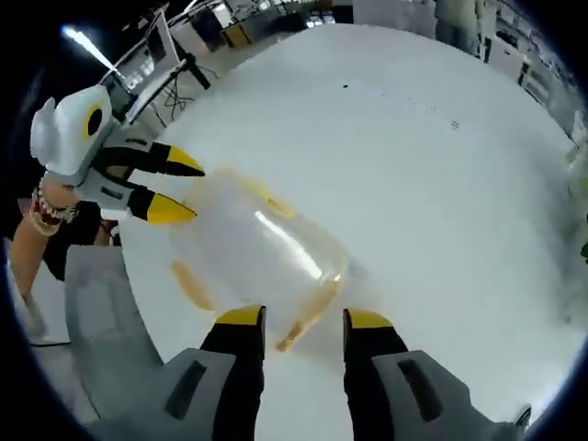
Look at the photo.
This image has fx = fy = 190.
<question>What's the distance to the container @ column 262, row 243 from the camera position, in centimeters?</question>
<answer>23.1 centimeters.</answer>
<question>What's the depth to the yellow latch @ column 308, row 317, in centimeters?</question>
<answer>18.8 centimeters.</answer>
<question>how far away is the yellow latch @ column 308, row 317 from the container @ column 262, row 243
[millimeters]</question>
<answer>101 millimeters.</answer>
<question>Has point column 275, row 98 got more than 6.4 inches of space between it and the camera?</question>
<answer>Yes.</answer>
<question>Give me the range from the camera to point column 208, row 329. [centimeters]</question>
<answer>20.9 centimeters.</answer>
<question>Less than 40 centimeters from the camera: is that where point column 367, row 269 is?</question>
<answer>Yes.</answer>
